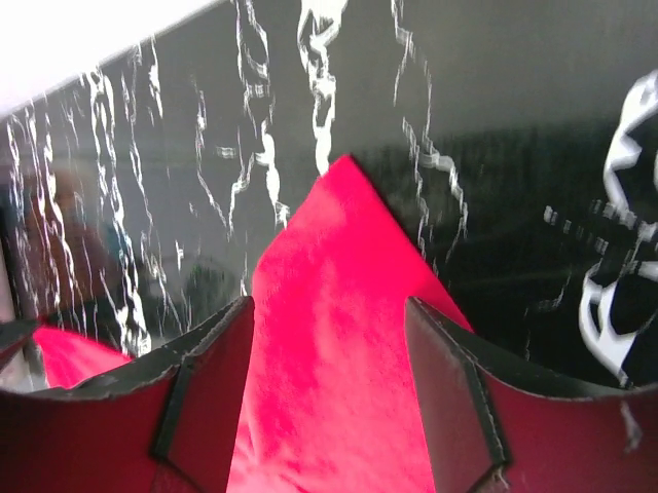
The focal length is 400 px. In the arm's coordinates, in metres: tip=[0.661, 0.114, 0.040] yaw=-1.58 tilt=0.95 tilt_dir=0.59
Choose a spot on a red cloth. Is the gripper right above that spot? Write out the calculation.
Red cloth: at (330, 420)
Where the gripper would land: (361, 292)
Error right in the image ≈ -0.018 m
Error up in the image ≈ -0.065 m
Image right, in the arm's axes = (cos(yaw), sin(yaw)) = (cos(-1.58), sin(-1.58)) = (-0.009, -1.000)
Image up, in the arm's axes = (-sin(yaw), cos(yaw)) = (1.000, -0.009)
Move = error right × image right + error up × image up = -0.018 × (-0.009, -1.000) + (-0.065) × (1.000, -0.009) = (-0.065, 0.019) m
New position = tip + move = (0.661, 0.114) + (-0.065, 0.019) = (0.596, 0.133) m
Length of the move = √((-0.065)² + 0.019²) = 0.068 m
Lined up (within 0.02 m)? 0.068 ≥ 0.02, so no
